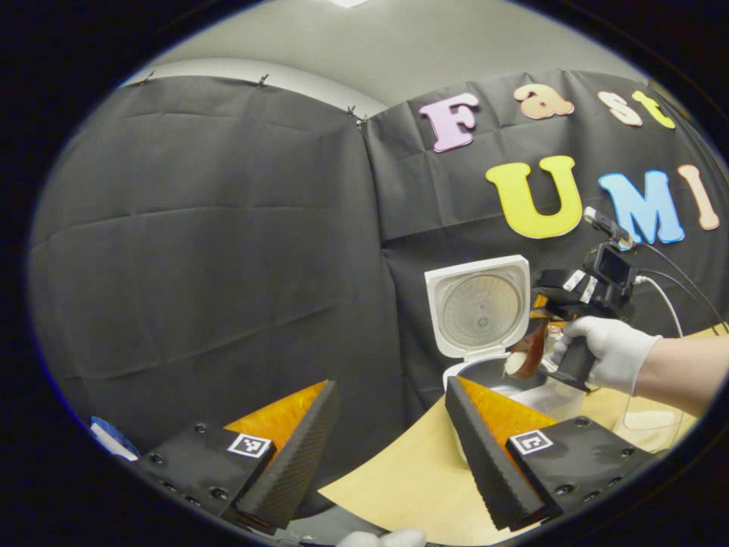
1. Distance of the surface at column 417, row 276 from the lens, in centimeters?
Depth: 102.3 centimeters.
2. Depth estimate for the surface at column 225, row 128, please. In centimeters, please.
The depth is 59.7 centimeters.
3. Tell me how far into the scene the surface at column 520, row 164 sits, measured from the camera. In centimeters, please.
It's 67.8 centimeters away.
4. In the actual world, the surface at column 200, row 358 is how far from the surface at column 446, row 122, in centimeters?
134.8 centimeters or so.
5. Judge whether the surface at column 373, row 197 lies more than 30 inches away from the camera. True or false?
True
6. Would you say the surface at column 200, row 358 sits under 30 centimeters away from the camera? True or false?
False
